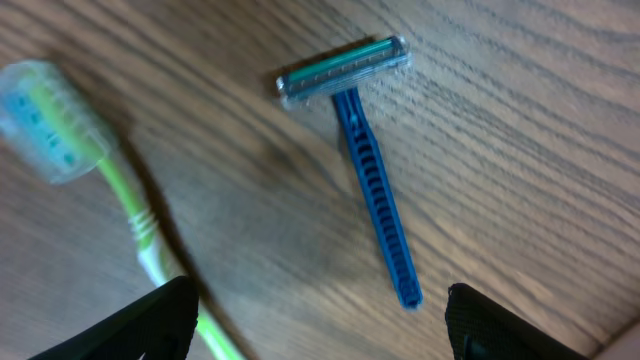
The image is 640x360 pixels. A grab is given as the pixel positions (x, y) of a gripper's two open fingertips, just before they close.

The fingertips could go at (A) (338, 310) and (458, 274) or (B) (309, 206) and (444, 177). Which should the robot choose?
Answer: B

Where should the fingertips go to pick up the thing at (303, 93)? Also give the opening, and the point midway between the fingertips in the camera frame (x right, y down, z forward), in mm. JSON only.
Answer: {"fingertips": [[333, 200], [420, 182]], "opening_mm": 37, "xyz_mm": [23, 4, 135]}

